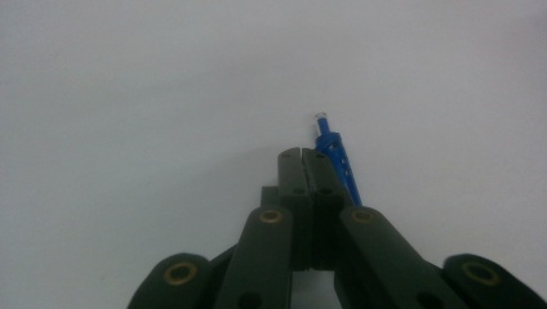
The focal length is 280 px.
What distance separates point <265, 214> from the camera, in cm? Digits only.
7.2
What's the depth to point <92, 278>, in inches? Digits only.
3.8
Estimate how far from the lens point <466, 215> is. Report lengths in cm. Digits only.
11.2
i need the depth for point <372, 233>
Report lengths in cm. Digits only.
6.6
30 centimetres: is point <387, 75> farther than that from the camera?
no
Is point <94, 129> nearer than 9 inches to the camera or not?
yes
